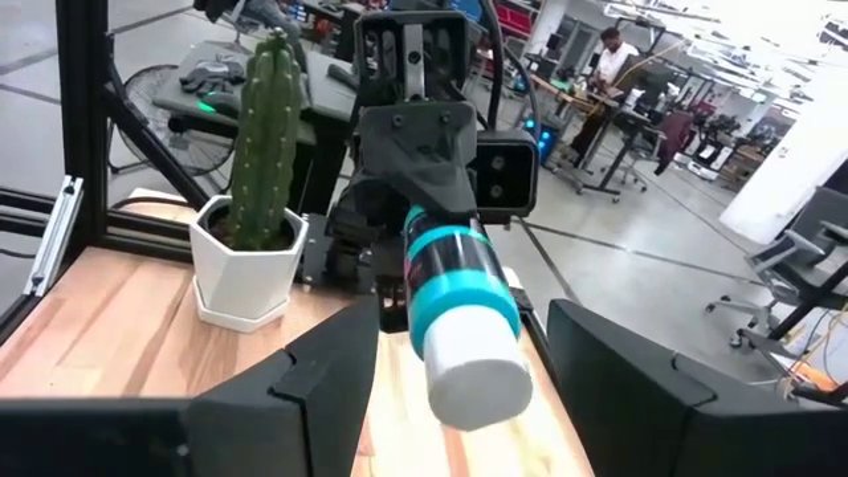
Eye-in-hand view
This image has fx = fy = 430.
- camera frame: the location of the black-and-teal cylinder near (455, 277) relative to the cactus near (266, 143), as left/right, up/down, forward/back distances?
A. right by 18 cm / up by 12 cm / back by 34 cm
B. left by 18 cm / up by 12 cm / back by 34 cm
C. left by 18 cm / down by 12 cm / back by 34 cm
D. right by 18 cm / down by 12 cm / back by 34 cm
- D
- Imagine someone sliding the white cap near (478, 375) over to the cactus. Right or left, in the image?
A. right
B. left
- B
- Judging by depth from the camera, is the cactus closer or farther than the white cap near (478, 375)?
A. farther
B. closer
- A
